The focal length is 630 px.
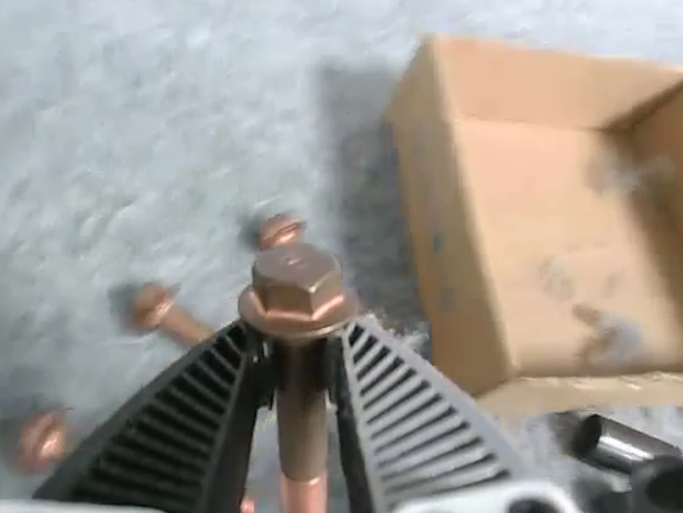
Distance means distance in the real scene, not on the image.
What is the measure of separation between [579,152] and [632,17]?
0.181 metres

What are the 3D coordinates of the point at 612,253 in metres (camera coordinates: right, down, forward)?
(0.137, -0.002, 0.322)

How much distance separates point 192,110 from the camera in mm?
297

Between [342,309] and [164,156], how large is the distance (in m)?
0.192

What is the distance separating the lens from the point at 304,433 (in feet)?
0.397

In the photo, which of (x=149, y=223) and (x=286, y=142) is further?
(x=286, y=142)

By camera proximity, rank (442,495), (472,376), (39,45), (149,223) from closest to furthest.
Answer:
1. (442,495)
2. (472,376)
3. (149,223)
4. (39,45)

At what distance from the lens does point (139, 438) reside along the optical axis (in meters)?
0.091

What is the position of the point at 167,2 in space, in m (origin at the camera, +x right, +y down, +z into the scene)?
(-0.094, -0.137, 0.332)

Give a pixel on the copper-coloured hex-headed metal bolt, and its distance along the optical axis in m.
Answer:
(296, 289), 0.109 m

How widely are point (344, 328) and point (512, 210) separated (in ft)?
0.737

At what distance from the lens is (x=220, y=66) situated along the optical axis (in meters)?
0.318

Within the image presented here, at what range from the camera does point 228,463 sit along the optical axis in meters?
0.095

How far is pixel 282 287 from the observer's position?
4.34 inches

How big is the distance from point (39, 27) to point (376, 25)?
0.186 metres

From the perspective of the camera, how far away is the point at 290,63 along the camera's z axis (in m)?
0.334

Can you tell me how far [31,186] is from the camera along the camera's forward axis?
25.2 cm

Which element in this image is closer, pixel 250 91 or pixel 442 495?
pixel 442 495
